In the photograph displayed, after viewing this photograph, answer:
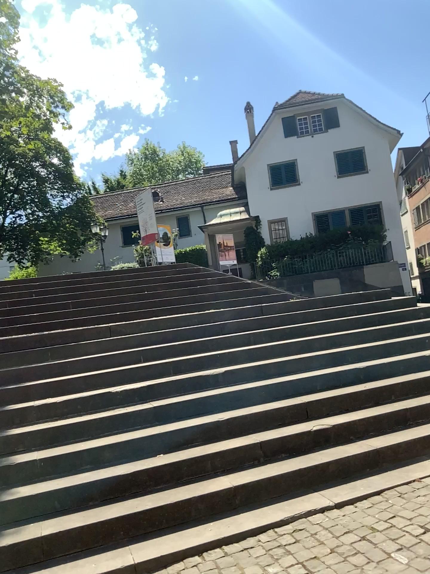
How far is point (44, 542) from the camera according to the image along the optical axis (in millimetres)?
2789

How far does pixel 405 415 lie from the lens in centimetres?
422

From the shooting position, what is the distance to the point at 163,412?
412cm

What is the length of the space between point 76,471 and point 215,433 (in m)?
1.10

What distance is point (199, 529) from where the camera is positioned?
2.90 m

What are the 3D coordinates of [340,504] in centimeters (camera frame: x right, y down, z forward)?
(79, 139, 303)

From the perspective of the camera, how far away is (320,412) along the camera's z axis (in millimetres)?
4172

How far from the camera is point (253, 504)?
124 inches

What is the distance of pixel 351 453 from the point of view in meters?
3.66

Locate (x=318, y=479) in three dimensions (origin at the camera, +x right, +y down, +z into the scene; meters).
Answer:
(0.72, 1.37, 3.37)

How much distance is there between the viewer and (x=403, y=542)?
2.52 m

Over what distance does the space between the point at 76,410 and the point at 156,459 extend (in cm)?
101

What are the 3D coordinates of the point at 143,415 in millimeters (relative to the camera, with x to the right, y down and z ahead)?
(-619, 1104, 4078)

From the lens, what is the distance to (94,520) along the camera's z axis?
2.96m

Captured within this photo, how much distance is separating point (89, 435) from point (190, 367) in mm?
1419
